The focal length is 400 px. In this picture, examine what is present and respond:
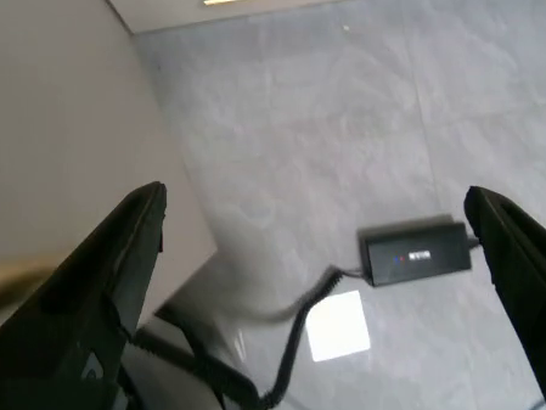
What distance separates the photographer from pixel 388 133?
2.622 feet

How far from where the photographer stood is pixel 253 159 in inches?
30.92

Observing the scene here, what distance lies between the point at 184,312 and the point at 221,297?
0.08 meters

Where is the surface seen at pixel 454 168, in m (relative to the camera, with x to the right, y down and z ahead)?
(0.373, -0.075, 0.799)

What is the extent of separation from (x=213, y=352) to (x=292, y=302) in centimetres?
18.3

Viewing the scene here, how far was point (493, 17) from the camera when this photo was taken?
2.681 feet

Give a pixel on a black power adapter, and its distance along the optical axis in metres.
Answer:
[418,251], 0.742 metres

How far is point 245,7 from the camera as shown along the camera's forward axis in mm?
694

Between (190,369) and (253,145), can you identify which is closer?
(190,369)

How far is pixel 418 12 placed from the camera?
0.81 m

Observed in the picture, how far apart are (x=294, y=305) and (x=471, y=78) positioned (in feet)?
1.96

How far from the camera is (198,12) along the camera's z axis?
0.65 meters

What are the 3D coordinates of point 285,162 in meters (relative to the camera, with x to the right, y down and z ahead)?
(0.024, -0.085, 0.789)

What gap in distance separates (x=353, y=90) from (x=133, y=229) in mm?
763

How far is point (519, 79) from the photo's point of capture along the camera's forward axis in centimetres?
81.2

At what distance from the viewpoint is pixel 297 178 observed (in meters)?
0.79
